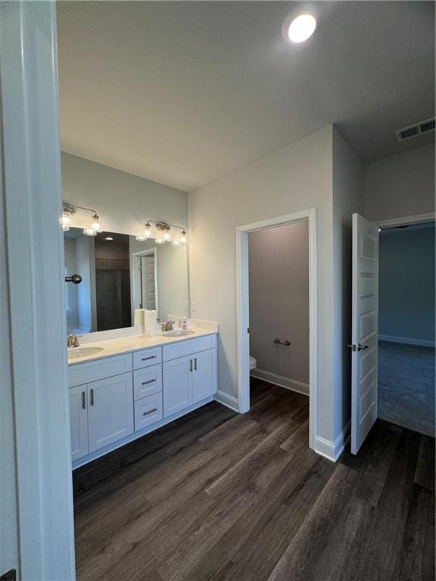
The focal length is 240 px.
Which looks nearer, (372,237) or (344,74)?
(344,74)

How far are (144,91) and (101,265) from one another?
1654 millimetres

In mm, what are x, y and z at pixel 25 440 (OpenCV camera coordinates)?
(-320, 250, 405)

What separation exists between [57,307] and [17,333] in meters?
0.07

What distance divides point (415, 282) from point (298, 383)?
4.36 m

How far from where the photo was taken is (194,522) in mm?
1514

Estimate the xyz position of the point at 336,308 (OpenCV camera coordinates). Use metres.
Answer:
(0.99, 0.15, 2.04)

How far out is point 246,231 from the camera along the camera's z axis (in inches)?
103

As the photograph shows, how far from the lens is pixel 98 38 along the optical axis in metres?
1.27

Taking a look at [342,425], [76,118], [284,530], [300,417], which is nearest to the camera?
[284,530]

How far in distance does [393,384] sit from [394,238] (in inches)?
150

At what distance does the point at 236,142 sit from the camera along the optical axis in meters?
2.20

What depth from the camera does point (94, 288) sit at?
2598 mm

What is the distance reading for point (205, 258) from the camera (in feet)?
10.2

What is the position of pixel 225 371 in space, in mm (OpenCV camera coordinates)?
(86, 965, 2918)

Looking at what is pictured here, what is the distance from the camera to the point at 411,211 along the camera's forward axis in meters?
2.35

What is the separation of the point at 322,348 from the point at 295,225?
1.78 meters

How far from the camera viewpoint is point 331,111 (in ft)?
5.96

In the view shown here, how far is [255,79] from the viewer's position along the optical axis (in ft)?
5.03

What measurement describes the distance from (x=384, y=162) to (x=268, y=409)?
293 cm

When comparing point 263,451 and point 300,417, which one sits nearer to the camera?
point 263,451

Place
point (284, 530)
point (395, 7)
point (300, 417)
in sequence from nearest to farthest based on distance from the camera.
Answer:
point (395, 7) < point (284, 530) < point (300, 417)

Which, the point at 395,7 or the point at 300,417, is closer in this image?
the point at 395,7
